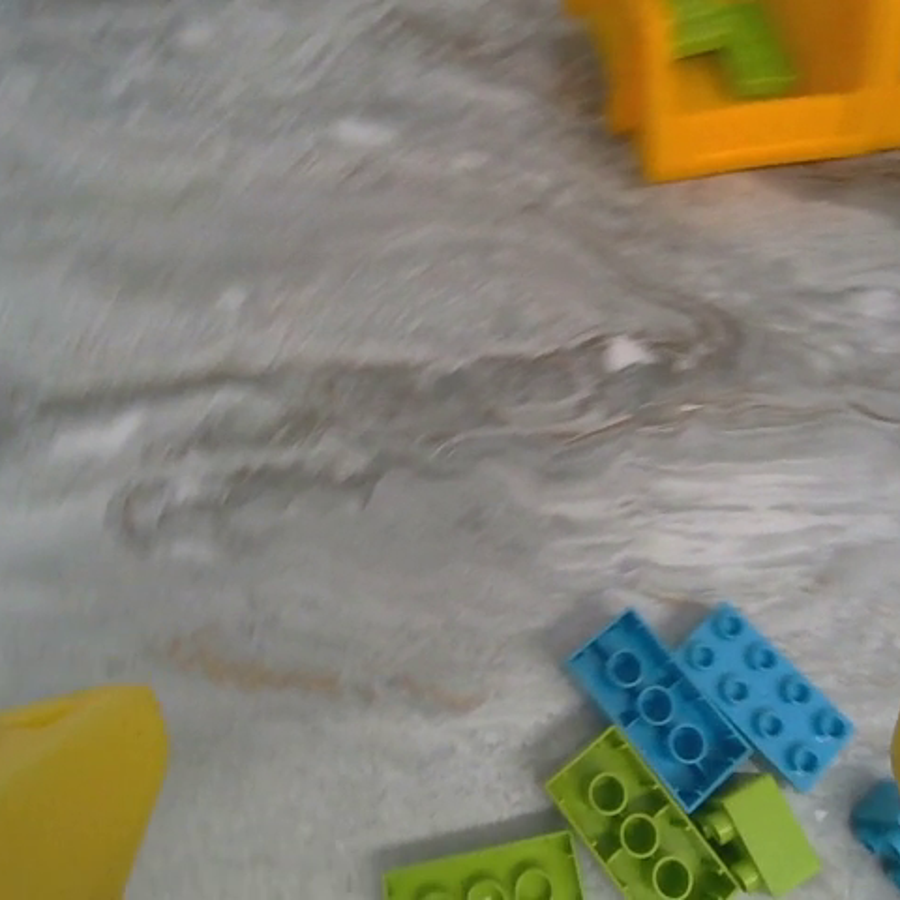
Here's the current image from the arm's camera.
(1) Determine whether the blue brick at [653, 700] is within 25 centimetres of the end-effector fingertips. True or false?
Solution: true
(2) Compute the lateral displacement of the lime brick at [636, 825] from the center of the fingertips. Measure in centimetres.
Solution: It comes to 3.7 centimetres right.
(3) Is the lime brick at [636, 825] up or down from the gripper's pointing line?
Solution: Shift down.
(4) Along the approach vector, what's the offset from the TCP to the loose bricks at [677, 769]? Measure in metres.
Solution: Around 0.111 metres forward.
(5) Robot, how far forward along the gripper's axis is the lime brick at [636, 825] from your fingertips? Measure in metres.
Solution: About 0.098 metres, forward only.
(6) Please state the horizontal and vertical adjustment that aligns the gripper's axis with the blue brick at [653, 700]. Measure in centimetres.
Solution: It's 4.5 centimetres right and 12.0 centimetres down in the gripper's frame.
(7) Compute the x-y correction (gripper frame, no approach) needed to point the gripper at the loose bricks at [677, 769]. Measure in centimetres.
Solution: Shift 5.2 centimetres right and 13.5 centimetres down.
